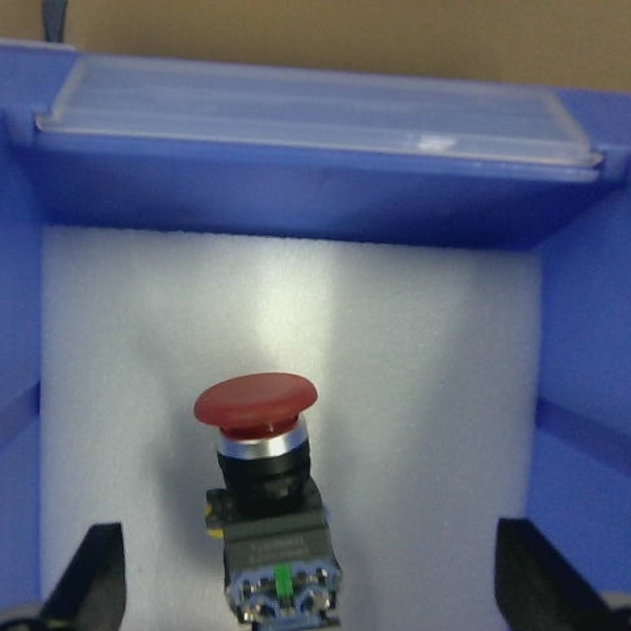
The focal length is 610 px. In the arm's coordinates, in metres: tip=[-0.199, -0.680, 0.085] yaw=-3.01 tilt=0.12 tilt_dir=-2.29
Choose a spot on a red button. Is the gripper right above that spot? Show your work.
Red button: pixel (262, 493)
Going straight down, the gripper lands at: (293, 503)
Gap right in the image ≈ -0.010 m
Gap up in the image ≈ 0.004 m
Image right, in the arm's axes = (cos(yaw), sin(yaw)) = (cos(-3.01), sin(-3.01)) = (-0.991, -0.131)
Image up, in the arm's axes = (-sin(yaw), cos(yaw)) = (0.131, -0.991)
Move = gap right × image right + gap up × image up = -0.010 × (-0.991, -0.131) + 0.004 × (0.131, -0.991) = (0.010, -0.003) m
Goal = tip + move = (-0.199, -0.680) + (0.010, -0.003) = (-0.189, -0.683) m
Distance to move = √(0.010² + (-0.003)²) = 0.010 m
Lined up (within 0.02 m)? 0.010 < 0.02, so yes
